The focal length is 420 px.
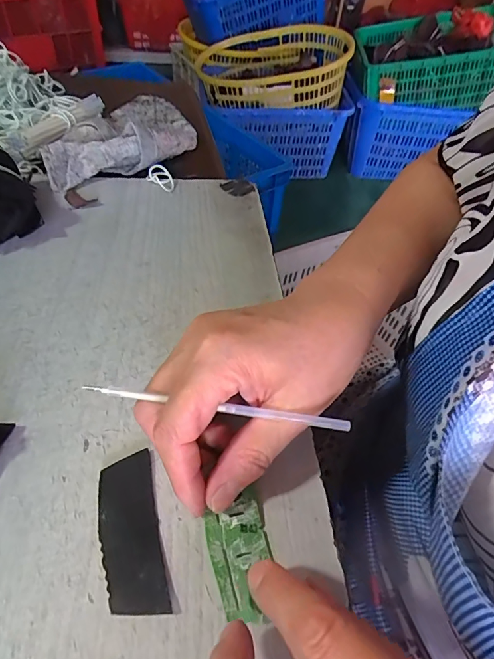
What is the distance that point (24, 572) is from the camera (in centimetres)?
18.7

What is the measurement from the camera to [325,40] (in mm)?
1837

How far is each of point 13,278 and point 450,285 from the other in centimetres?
29.0

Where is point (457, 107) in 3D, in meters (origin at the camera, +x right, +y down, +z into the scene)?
(0.843, -0.885, 1.690)

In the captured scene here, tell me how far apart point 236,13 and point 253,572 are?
6.981ft

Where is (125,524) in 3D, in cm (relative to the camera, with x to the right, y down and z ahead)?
(-5.8, 9.3, 20.2)

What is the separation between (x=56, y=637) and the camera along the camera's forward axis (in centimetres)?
17.3

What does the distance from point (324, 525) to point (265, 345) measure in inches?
3.81

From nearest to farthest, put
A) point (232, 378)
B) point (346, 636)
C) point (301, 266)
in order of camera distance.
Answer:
point (346, 636) → point (232, 378) → point (301, 266)

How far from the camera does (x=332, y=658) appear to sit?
0.413ft

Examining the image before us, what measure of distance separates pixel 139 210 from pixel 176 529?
0.887ft

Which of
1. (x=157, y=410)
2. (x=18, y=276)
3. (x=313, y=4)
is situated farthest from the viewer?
(x=313, y=4)

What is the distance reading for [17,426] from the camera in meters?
0.23

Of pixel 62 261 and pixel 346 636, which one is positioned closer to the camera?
pixel 346 636

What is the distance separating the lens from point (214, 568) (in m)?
0.19

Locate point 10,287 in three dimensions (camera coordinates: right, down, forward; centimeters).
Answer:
(-16.8, -2.9, 30.1)

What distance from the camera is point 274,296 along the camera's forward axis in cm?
30.9

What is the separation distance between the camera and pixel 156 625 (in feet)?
0.58

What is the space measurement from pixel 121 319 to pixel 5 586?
0.523 ft

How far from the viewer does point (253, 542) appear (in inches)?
7.83

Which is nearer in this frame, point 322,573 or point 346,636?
point 346,636

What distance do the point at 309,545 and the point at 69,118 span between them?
45.1 cm

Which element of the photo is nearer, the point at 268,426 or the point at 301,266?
the point at 268,426
